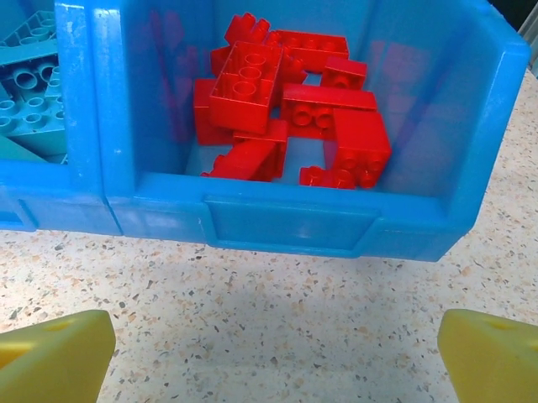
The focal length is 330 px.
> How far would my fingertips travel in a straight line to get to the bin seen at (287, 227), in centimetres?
6.0cm.
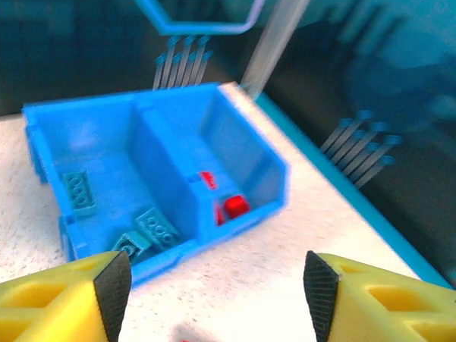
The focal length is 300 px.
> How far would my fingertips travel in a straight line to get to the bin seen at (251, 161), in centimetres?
40.2cm.
